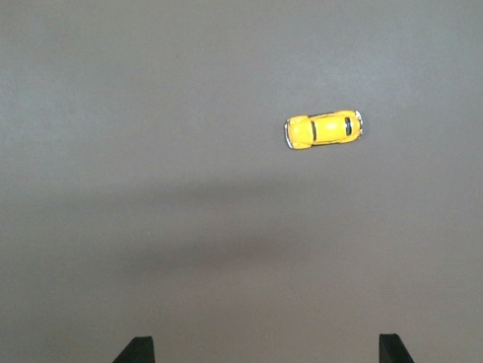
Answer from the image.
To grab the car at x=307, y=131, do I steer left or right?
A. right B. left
A. right
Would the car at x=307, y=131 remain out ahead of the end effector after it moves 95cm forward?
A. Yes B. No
B. No
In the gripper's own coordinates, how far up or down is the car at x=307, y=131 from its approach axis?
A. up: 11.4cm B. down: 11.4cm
A. up: 11.4cm
